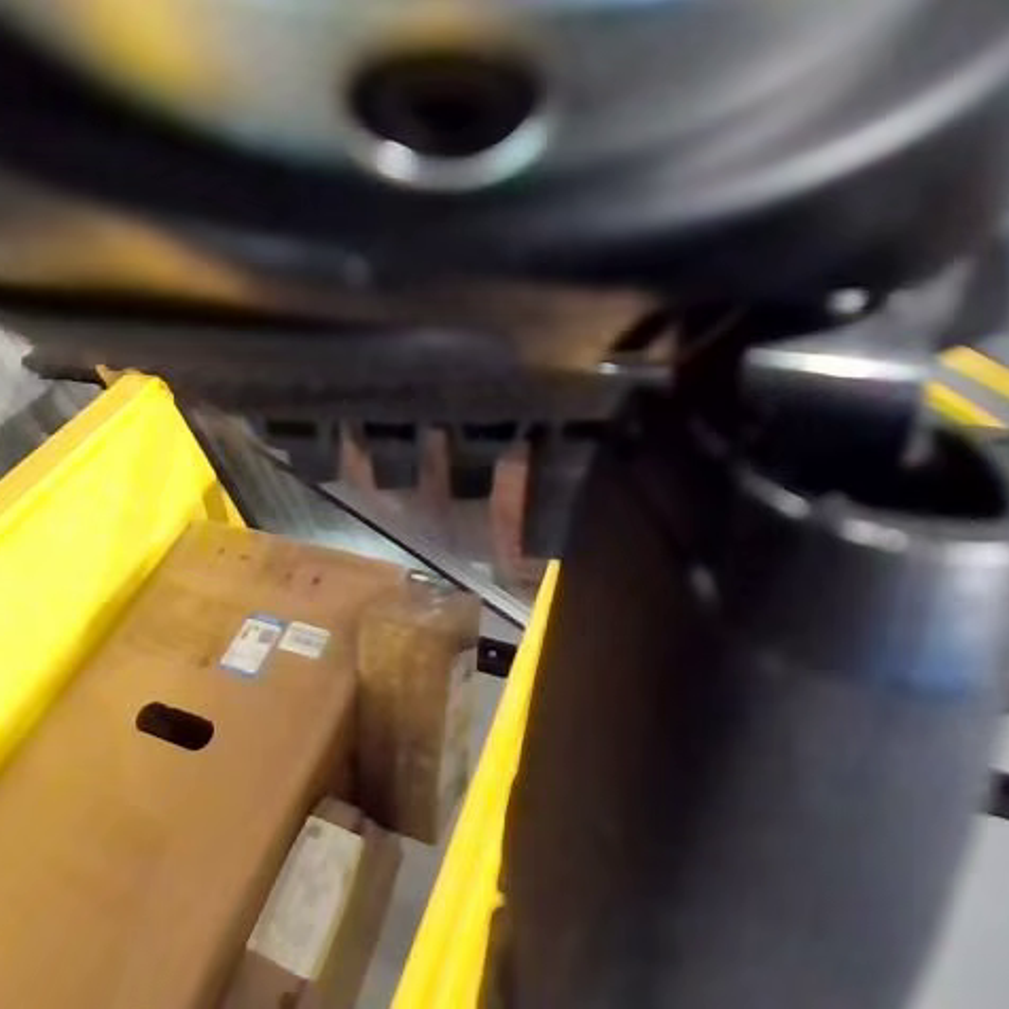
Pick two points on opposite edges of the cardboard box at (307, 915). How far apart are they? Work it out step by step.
Physical size ≈ 9.6 cm
Edge pixels: (267, 899), (375, 942)
Size in pixels = √((375 − 267)² + (942 − 899)²) = 116 px
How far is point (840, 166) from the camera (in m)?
0.039
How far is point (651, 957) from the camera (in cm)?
6.6
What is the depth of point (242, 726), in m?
0.550
